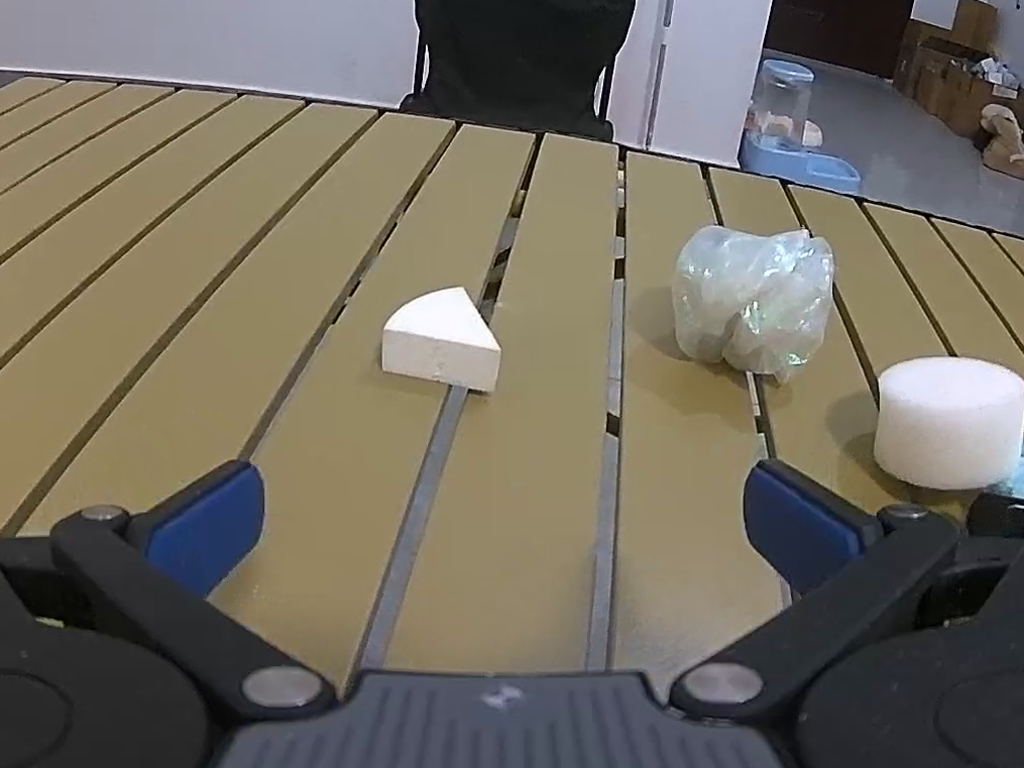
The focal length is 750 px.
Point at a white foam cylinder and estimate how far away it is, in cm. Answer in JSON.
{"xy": [951, 422], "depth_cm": 22.5}
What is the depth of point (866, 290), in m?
0.385
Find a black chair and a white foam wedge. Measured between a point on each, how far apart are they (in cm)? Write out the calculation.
Black chair: at (521, 33), depth ≈ 116.0 cm
White foam wedge: at (442, 338), depth ≈ 27.0 cm
Difference across the image ≈ 42.2 cm
Depth difference = 116.0 - 27.0 = 89.0 cm
Distance = √(difference across the image² + depth difference²) = √(42.2² + 89.0²) = 98.5 cm
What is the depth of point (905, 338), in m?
0.344
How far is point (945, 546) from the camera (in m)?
0.080
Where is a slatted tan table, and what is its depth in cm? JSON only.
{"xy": [6, 255], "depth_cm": 31.4}
